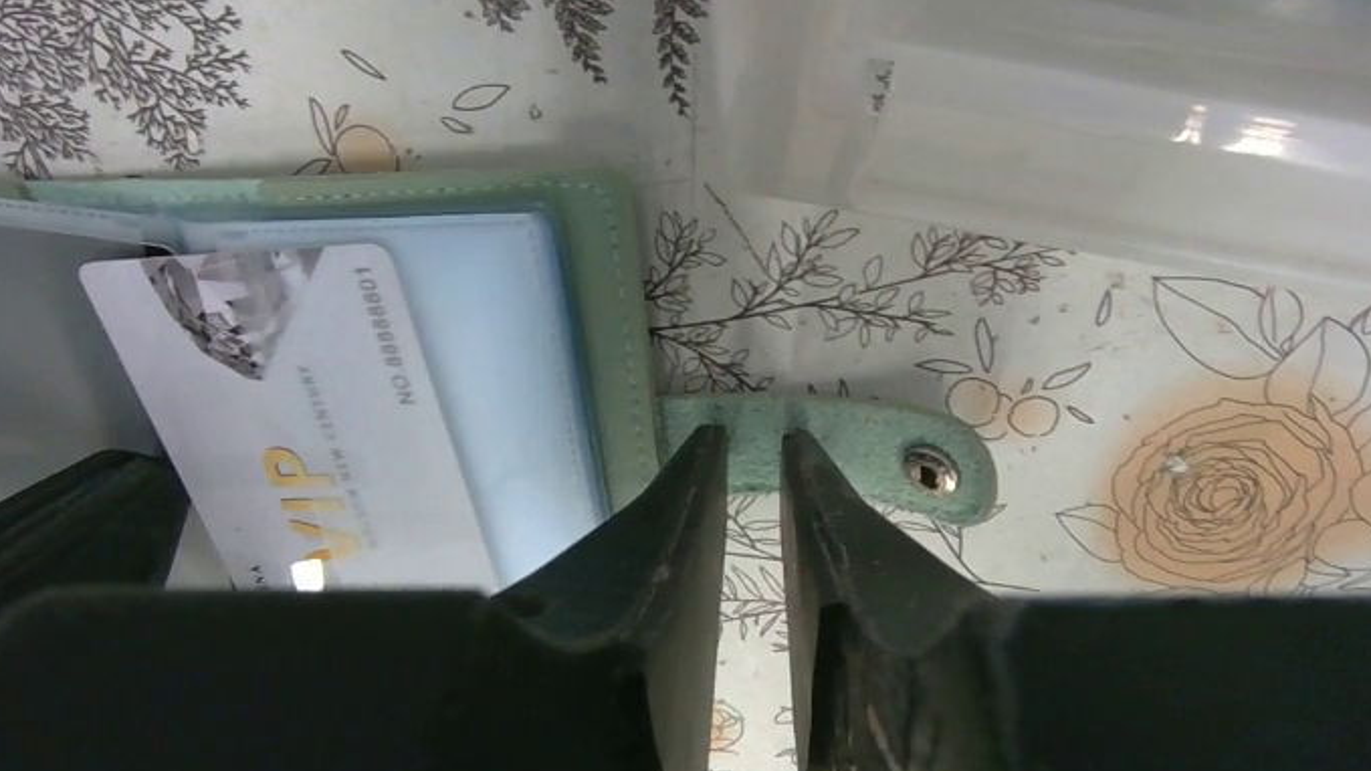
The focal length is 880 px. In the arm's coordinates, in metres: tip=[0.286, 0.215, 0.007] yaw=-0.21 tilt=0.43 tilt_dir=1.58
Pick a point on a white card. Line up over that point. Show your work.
White card: pixel (265, 338)
Spot straight below the gripper: (754, 440)
Offset right in the image: about -0.077 m
Offset up in the image: about 0.022 m
Image right, in the arm's axes = (cos(yaw), sin(yaw)) = (cos(-0.21), sin(-0.21)) = (0.978, -0.208)
Image up, in the arm's axes = (-sin(yaw), cos(yaw)) = (0.208, 0.978)
Move = offset right * image right + offset up * image up = -0.077 * (0.978, -0.208) + 0.022 * (0.208, 0.978) = (-0.071, 0.038) m
New position = tip + move = (0.286, 0.215) + (-0.071, 0.038) = (0.215, 0.253) m
Distance to move = sqrt((-0.071)^2 + 0.038^2) = 0.081 m
Lined up to begin with (within 0.02 m)? 0.081 >= 0.02, so no
